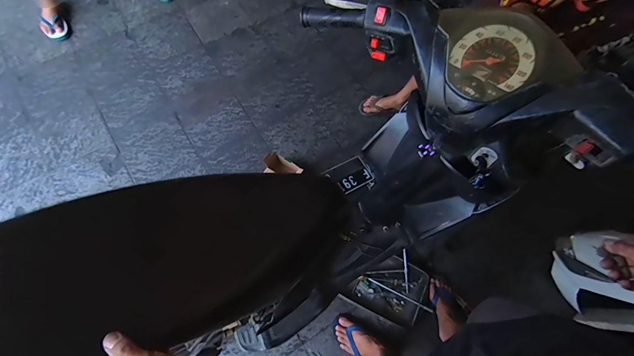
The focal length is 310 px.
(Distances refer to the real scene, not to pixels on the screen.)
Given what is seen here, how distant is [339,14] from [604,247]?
598mm

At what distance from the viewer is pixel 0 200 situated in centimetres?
126.5

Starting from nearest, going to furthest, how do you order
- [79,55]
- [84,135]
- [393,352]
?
[393,352]
[84,135]
[79,55]

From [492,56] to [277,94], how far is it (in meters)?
1.227

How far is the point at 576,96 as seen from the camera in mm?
371

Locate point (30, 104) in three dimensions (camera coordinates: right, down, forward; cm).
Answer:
(-133.8, -34.3, 143.7)

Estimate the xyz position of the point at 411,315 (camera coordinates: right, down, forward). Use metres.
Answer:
(0.364, 0.529, 1.186)

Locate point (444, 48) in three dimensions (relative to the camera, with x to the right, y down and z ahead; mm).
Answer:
(180, -183, 434)

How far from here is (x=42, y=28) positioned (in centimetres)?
152.0

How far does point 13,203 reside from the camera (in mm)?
1262

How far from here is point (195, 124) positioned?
4.774 ft

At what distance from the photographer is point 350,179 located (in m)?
1.115

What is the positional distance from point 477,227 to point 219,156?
117.7cm

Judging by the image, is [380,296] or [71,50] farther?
[71,50]

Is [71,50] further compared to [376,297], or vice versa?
[71,50]

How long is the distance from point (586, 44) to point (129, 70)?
5.711ft

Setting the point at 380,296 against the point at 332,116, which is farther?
the point at 332,116

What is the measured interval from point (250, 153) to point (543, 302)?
4.449ft

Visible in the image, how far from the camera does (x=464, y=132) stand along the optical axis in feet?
1.444

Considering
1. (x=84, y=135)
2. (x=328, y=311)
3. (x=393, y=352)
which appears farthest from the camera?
(x=84, y=135)

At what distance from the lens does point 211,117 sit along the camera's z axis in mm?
1473

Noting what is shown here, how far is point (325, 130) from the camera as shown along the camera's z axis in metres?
1.481

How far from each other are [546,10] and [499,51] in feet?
1.031
